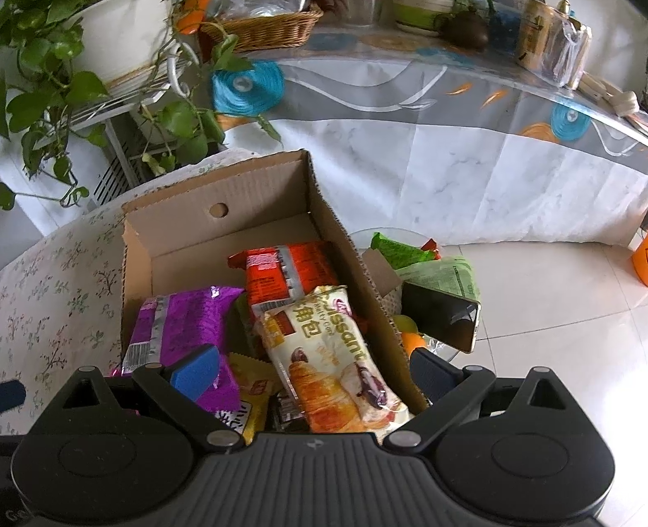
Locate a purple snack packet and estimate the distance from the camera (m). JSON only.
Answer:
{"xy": [179, 321], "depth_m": 0.182}

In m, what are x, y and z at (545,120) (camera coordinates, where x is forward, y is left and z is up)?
(0.401, -0.398, 0.260)

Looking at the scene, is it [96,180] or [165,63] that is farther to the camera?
[96,180]

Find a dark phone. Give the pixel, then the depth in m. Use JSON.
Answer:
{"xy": [439, 317], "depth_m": 0.429}

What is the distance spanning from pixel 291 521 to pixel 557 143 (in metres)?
0.667

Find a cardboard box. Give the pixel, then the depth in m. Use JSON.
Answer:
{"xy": [241, 197], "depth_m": 0.288}

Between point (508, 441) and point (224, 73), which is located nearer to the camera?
point (508, 441)

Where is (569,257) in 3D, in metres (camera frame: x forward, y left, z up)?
(0.661, -0.691, 0.025)

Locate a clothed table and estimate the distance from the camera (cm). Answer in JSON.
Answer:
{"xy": [468, 151], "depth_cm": 47.3}

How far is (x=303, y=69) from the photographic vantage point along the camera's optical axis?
1.171ft

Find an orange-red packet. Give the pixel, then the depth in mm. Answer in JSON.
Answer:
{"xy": [295, 267], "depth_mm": 240}

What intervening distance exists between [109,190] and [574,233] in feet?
3.916

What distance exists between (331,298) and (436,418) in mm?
148

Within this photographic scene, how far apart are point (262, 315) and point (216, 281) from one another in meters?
0.116

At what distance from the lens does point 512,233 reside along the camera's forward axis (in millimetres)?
645

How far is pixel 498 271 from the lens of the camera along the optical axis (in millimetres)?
636

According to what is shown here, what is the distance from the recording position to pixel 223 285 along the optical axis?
0.281m

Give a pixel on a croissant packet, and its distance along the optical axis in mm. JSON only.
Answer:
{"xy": [332, 363], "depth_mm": 167}

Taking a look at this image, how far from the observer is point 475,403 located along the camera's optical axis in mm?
68

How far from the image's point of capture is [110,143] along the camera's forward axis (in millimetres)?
504

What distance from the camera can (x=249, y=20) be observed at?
32.9 cm

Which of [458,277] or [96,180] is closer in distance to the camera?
[458,277]

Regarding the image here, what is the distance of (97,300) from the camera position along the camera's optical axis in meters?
0.286
